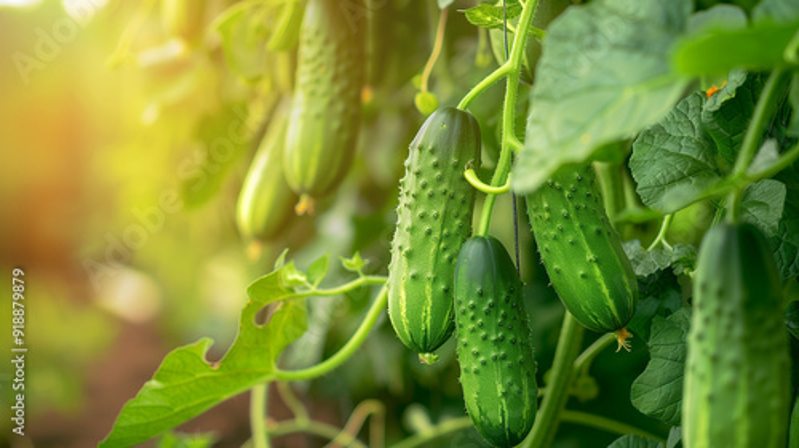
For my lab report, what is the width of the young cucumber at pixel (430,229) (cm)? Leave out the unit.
3.4
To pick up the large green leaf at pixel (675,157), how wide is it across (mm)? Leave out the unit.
58
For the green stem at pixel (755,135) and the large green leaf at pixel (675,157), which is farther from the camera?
large green leaf
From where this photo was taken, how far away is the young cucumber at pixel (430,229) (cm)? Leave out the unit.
56.7
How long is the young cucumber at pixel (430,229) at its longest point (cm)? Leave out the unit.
11.5
